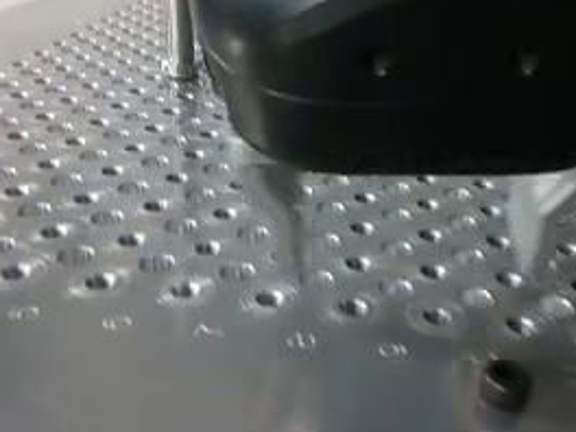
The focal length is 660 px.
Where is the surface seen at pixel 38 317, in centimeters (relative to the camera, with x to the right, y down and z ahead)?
(-5.4, 2.2, 15.1)

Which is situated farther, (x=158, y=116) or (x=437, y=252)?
(x=158, y=116)

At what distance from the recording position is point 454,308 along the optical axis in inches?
6.19

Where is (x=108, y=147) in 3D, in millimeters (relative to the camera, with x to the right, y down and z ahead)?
(-61, -23, 235)

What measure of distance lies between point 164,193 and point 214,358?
3.11 inches

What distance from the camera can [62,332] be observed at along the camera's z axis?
0.146 metres

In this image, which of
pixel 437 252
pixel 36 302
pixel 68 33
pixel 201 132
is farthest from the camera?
pixel 68 33

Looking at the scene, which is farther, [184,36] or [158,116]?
[184,36]

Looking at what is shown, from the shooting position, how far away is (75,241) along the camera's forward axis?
0.588 feet

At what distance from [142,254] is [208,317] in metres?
0.032

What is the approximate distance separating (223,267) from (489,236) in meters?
0.078

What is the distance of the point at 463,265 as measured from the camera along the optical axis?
175 millimetres

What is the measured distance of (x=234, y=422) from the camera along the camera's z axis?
124 millimetres

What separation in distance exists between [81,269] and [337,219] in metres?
0.071

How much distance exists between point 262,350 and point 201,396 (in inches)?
0.69

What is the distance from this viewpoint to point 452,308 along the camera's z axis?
0.157m

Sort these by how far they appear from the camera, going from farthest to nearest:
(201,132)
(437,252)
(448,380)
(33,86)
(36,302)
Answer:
(33,86), (201,132), (437,252), (36,302), (448,380)

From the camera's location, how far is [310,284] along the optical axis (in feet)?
0.540

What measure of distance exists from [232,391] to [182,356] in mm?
15

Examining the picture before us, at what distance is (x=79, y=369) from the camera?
0.136 metres

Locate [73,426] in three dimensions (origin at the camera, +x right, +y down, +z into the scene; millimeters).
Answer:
(-38, 37, 123)

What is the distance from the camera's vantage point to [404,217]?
7.85 inches

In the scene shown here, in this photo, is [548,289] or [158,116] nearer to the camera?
[548,289]
